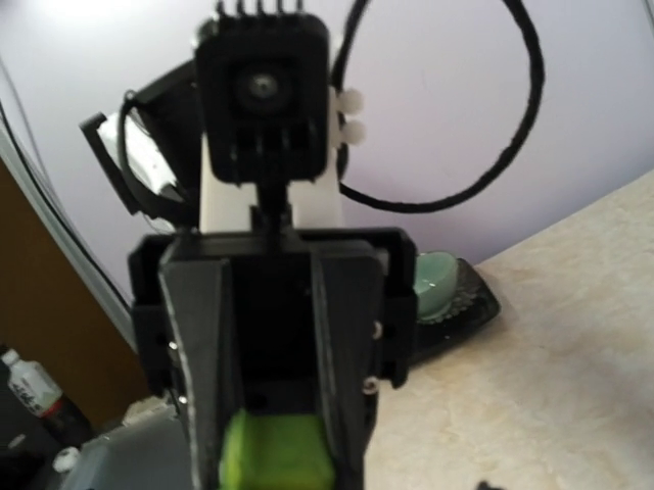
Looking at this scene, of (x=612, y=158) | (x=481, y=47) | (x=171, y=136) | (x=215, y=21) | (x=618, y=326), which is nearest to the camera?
(x=215, y=21)

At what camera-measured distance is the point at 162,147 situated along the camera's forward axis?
0.238 meters

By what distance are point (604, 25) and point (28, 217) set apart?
129.4cm

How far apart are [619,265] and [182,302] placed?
24.88 inches

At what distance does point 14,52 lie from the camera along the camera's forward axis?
0.704 m

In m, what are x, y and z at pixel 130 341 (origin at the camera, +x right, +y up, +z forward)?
(-0.325, -0.163, 0.846)

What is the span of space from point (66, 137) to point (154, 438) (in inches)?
19.98

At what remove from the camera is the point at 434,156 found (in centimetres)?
79.8

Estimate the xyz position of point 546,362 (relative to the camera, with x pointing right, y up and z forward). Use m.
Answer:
(0.248, -0.130, 0.543)

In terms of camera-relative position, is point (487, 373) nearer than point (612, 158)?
Yes

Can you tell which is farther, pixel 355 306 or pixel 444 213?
pixel 444 213

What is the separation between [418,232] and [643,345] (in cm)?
41.4

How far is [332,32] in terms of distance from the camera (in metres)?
0.728

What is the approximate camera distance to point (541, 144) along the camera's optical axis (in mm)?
798

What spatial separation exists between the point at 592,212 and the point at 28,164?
2.885ft

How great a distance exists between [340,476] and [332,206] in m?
0.100

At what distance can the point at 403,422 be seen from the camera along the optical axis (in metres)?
0.580

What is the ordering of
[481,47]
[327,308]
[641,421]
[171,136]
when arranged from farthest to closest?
[481,47] > [641,421] > [171,136] > [327,308]

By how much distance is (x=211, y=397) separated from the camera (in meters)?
0.120

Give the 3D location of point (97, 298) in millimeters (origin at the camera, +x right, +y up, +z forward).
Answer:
(-369, -88, 815)

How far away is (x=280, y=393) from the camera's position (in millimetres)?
176

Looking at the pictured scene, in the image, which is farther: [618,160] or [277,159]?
[618,160]

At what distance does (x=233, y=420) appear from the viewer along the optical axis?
116 mm
